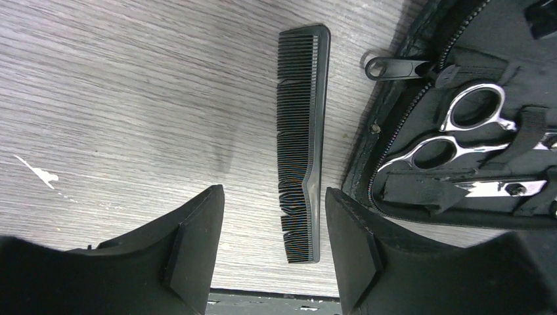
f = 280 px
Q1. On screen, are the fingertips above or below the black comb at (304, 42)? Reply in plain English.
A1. In the picture, the fingertips are below the black comb at (304, 42).

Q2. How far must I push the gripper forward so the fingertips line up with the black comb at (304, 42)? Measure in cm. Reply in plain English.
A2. To be level with the black comb at (304, 42), the gripper must still advance 2.8 cm.

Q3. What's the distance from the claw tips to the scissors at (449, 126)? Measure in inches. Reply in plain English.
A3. The straight-line distance between the gripper tips and the scissors at (449, 126) is 3.6 in.

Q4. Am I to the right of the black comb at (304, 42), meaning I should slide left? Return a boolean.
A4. False

